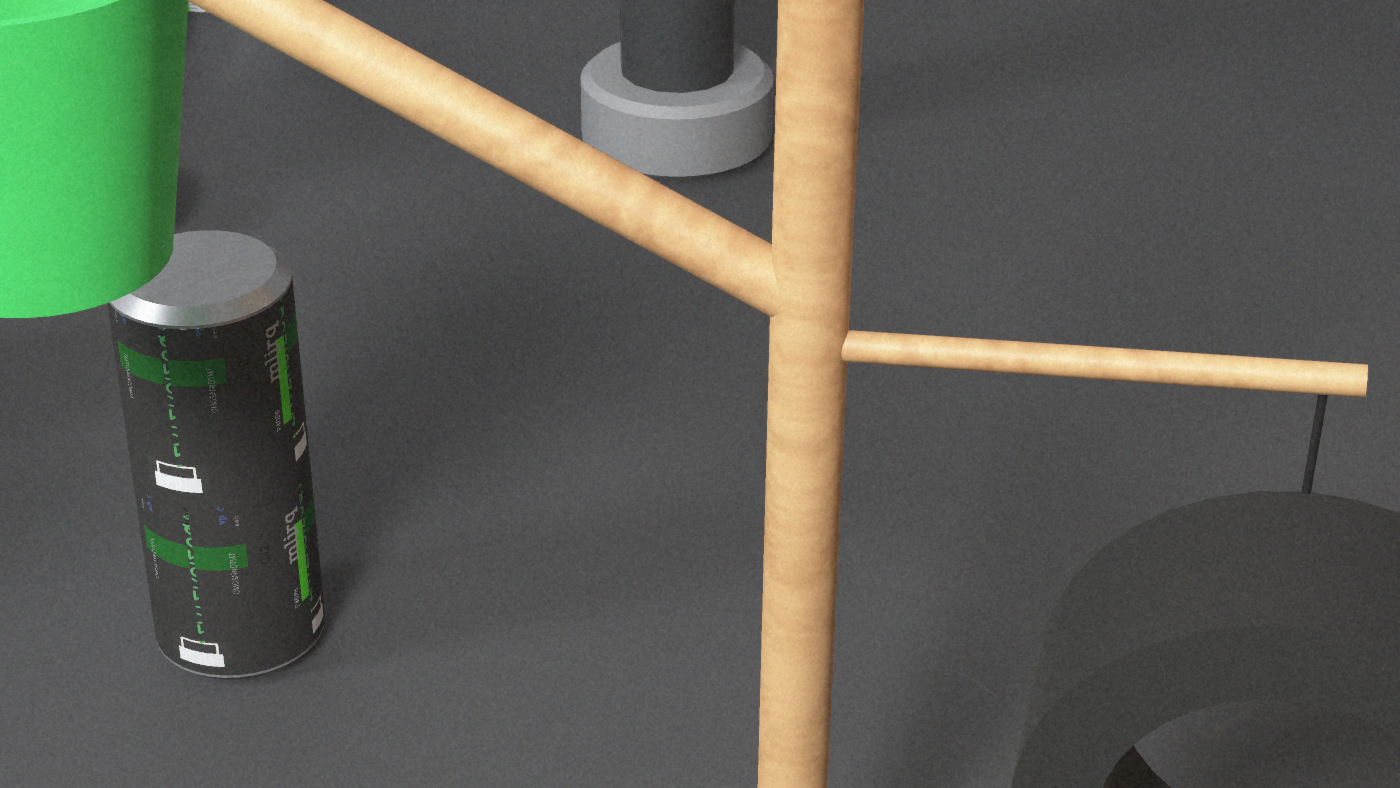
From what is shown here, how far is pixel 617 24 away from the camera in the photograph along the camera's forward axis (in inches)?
46.09

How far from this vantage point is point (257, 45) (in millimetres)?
1147

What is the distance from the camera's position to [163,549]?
718 millimetres

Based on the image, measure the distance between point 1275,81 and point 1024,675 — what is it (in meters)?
0.471

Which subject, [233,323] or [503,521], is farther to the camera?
[503,521]

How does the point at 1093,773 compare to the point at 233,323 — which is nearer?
the point at 1093,773

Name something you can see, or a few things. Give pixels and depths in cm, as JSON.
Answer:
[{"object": "can", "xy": [221, 456], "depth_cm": 69.5}]

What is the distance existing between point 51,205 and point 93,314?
427mm

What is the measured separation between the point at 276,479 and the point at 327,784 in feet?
0.298

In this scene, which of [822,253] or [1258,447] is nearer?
[822,253]

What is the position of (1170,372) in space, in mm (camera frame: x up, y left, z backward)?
(4, -97, -493)

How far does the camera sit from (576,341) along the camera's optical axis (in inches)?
36.09

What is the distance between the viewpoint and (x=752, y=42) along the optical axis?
45.42 inches

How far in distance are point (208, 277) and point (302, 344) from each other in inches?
8.99

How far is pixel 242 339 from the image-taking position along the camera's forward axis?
678mm

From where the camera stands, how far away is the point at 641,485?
83.5cm

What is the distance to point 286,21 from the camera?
493 millimetres

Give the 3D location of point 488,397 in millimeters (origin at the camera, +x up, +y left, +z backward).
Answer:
(-1, 78, -882)
